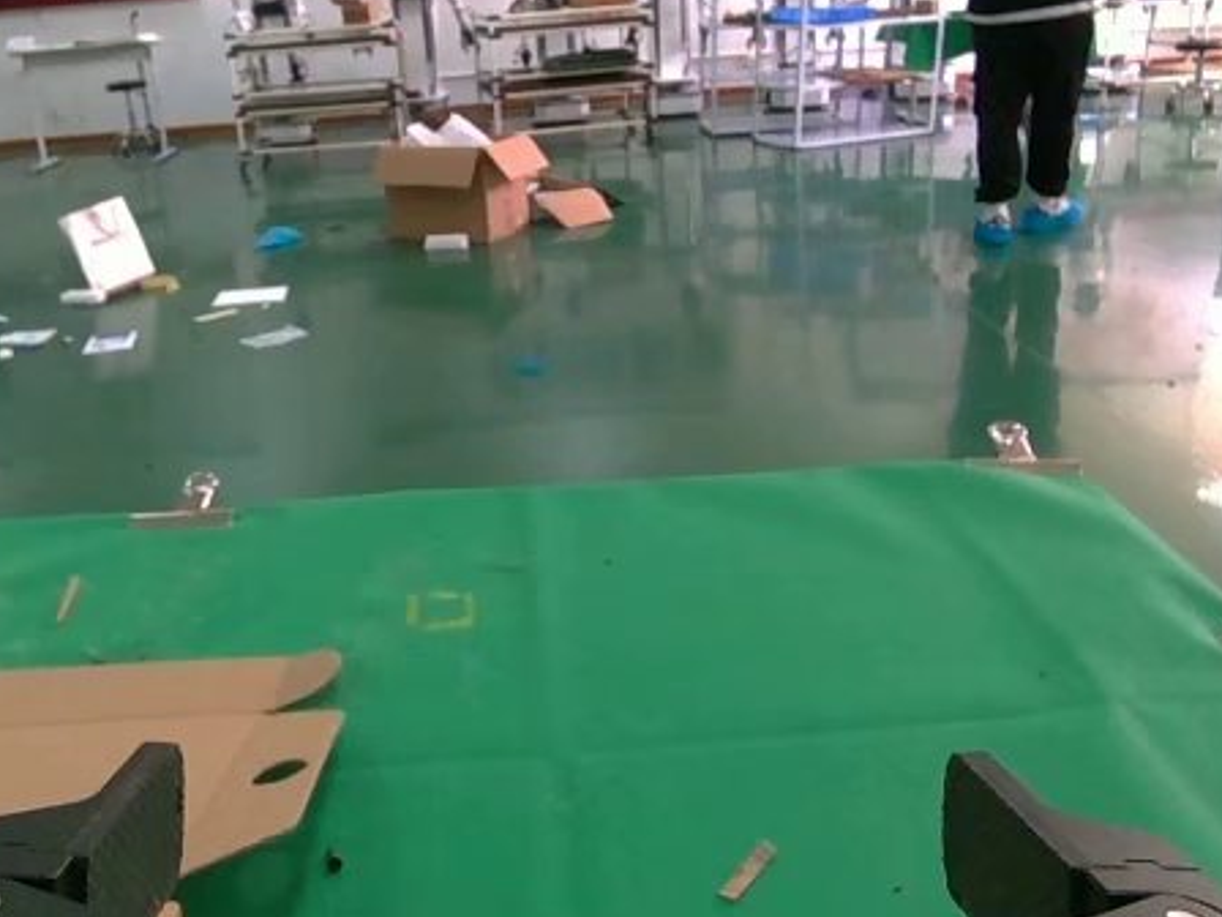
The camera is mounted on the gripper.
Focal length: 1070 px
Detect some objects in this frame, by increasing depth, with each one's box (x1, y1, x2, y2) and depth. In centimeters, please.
- metal binder clip: [131, 472, 235, 529]; 79.2 cm
- open cardboard box: [374, 134, 611, 243]; 423.5 cm
- white desk: [5, 30, 172, 172]; 651.9 cm
- metal rack cart: [475, 5, 655, 136]; 664.9 cm
- metal rack cart: [226, 22, 404, 169]; 668.9 cm
- black stool: [106, 79, 161, 158]; 686.6 cm

